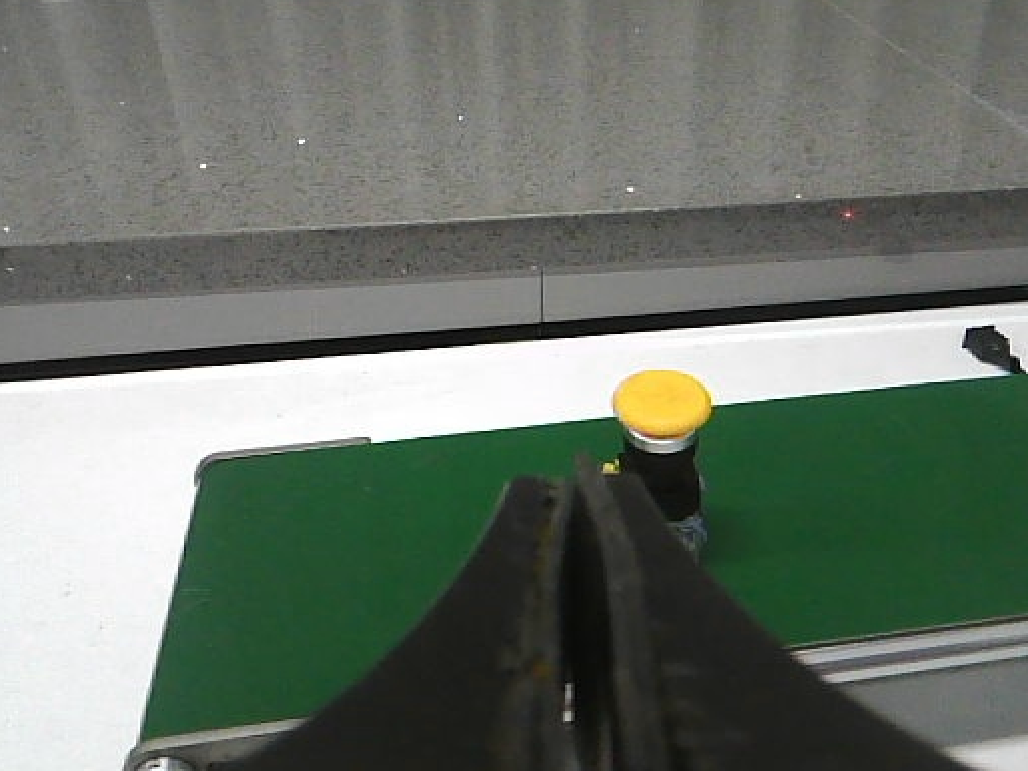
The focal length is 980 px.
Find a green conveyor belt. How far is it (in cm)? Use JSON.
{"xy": [922, 507], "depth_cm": 42.7}
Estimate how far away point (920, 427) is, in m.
0.475
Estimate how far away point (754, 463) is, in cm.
45.3
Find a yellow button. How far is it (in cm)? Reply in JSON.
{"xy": [656, 403], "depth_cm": 36.1}
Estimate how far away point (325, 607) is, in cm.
38.3
